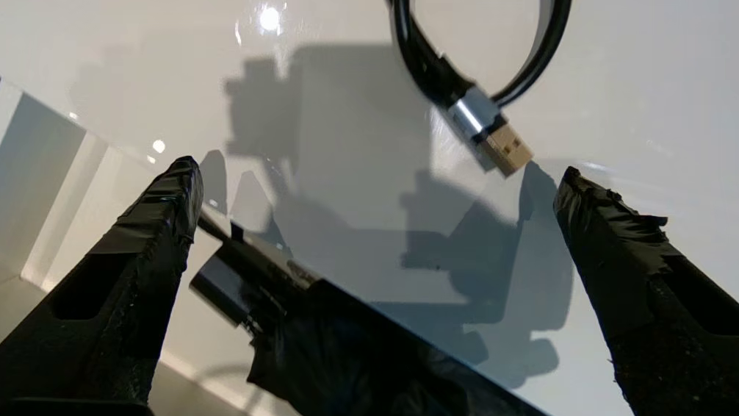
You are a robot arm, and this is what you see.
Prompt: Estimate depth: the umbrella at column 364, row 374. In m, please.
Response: approximately 0.246 m

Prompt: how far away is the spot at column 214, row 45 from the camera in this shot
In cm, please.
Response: approximately 14.2 cm

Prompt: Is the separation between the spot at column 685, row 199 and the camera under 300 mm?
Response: yes

